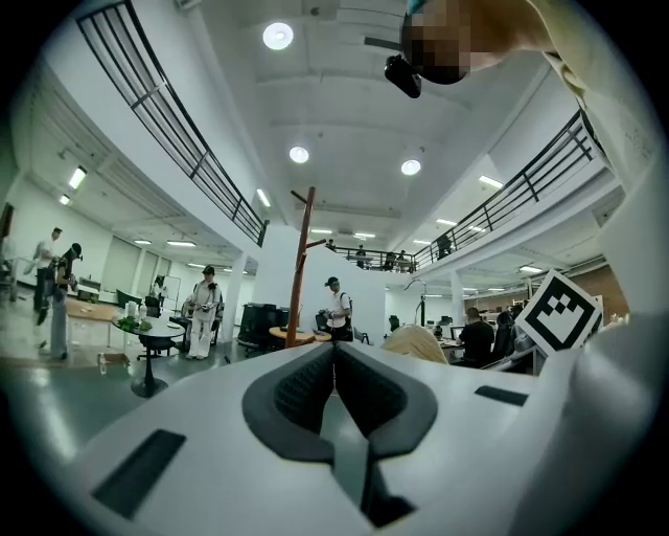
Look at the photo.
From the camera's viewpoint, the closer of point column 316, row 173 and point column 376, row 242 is point column 316, row 173.
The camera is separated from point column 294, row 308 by 0.57 metres.
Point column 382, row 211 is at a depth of 7.03 metres.
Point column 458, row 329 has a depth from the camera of 2.22 metres.
